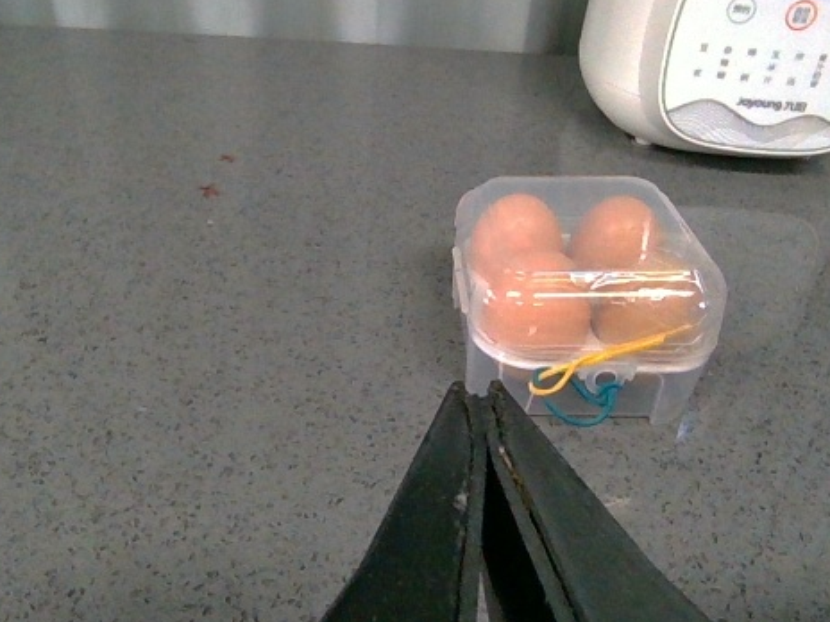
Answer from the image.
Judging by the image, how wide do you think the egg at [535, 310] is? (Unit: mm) 39
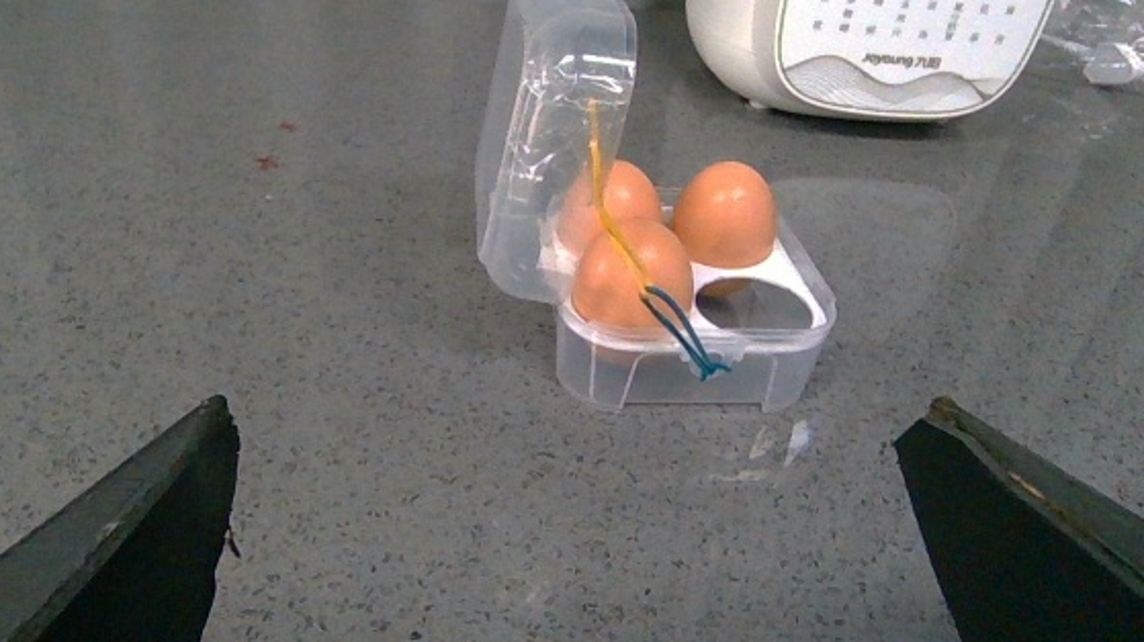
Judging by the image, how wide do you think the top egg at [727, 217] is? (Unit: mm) 39
